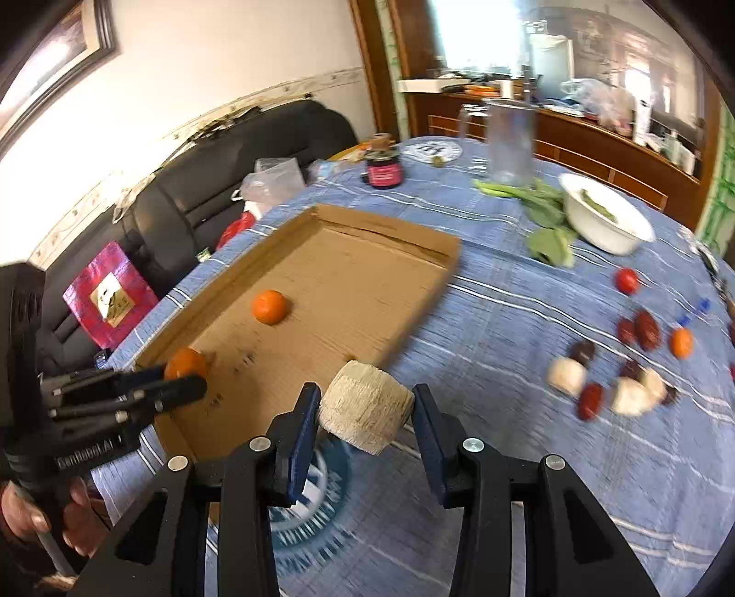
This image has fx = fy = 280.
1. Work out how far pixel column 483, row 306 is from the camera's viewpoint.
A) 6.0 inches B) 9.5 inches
B) 9.5 inches
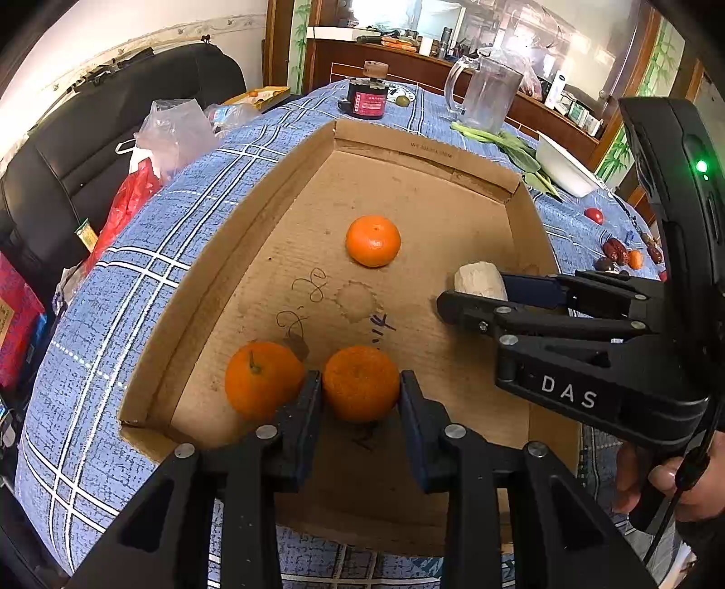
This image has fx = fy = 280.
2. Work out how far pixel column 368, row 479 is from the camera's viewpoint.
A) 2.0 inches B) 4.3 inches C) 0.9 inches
B) 4.3 inches
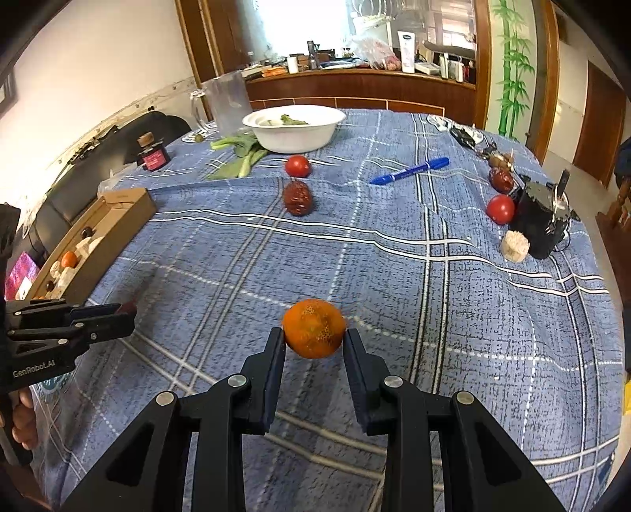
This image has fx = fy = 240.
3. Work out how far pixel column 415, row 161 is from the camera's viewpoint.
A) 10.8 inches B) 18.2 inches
A) 10.8 inches
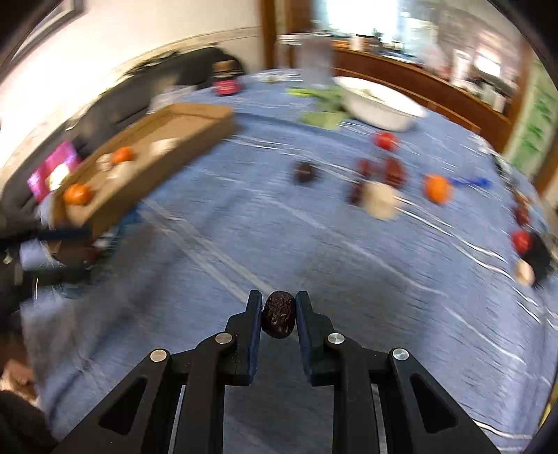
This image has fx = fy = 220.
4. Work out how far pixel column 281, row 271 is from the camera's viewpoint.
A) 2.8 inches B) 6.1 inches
B) 6.1 inches
